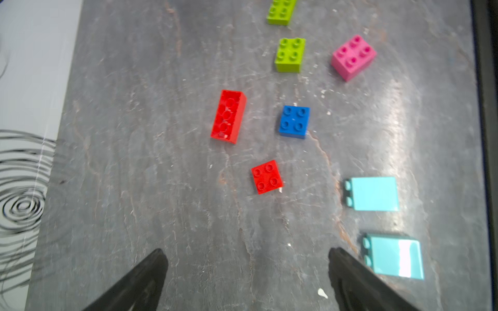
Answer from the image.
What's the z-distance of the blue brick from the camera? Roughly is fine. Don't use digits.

eight inches

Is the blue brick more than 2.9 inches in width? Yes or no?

no

